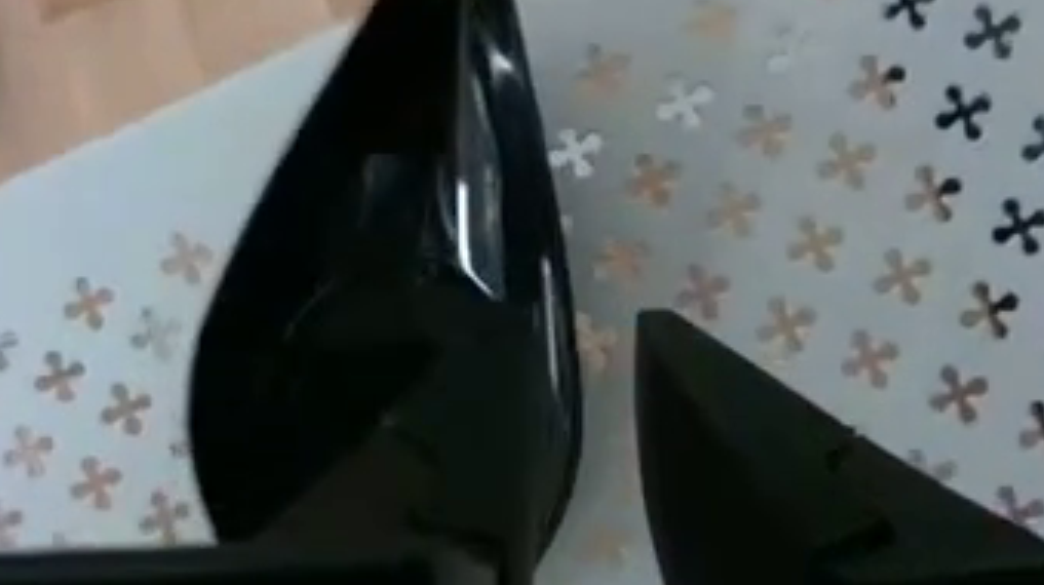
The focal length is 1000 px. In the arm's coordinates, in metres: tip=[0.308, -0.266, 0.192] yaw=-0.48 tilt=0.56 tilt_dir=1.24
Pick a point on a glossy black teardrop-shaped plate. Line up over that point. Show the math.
Glossy black teardrop-shaped plate: pixel (389, 229)
Going straight down, the gripper lands at: (597, 355)
Offset right in the picture ~ -0.026 m
Offset up in the picture ~ 0.015 m
Picture right, in the arm's axes = (cos(yaw), sin(yaw)) = (cos(-0.48), sin(-0.48)) = (0.887, -0.462)
Picture up, in the arm's axes = (-sin(yaw), cos(yaw)) = (0.462, 0.887)
Move = offset right * picture right + offset up * picture up = -0.026 * (0.887, -0.462) + 0.015 * (0.462, 0.887) = (-0.016, 0.025) m
New position = tip + move = (0.308, -0.266) + (-0.016, 0.025) = (0.292, -0.241) m
Length of the move = sqrt((-0.016)**2 + 0.025**2) = 0.030 m
Lined up before moving (within 0.02 m)? 0.030 >= 0.02, so no
